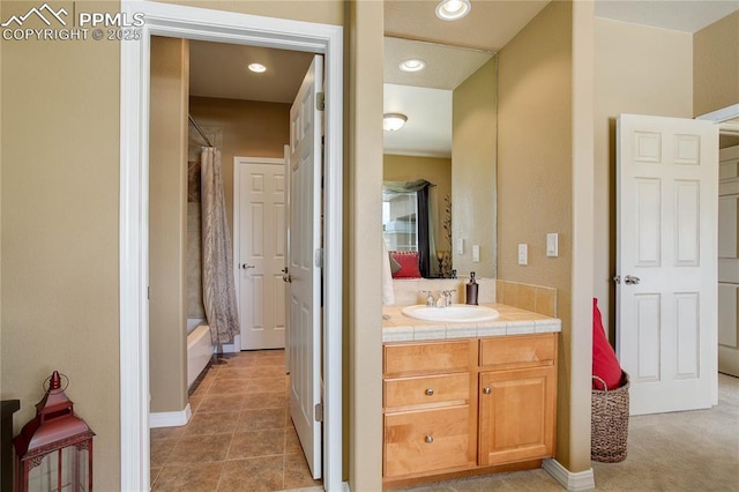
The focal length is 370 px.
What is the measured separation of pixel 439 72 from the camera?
234cm

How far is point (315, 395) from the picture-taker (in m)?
1.80

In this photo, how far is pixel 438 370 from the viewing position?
1.69 meters

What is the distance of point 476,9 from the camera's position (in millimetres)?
1969

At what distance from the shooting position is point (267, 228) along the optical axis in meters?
4.20

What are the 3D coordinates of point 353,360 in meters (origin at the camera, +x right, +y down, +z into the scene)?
(-0.07, 0.49, 1.57)

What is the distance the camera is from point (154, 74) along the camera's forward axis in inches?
94.7

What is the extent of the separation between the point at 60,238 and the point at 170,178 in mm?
1032

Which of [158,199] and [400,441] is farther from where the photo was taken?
[158,199]

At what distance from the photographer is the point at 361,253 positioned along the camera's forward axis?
1554 mm

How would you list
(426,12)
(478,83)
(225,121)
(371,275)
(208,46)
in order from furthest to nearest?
1. (225,121)
2. (208,46)
3. (478,83)
4. (426,12)
5. (371,275)

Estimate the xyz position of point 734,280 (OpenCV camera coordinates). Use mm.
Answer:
(3376, 315, 3377)

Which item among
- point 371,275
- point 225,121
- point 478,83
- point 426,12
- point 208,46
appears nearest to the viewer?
point 371,275

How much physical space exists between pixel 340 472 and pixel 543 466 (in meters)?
1.08

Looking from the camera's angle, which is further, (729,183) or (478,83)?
(729,183)

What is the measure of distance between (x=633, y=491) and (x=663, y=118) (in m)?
2.34

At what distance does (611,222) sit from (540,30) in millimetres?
1392

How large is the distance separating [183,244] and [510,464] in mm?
2365

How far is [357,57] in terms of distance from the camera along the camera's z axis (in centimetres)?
155

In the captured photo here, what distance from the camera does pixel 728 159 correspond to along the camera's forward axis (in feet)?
11.4

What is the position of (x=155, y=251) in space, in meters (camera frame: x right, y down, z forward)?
(-1.42, 0.03, 2.42)

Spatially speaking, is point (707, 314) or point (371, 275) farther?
point (707, 314)

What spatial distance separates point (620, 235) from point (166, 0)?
2.86 m
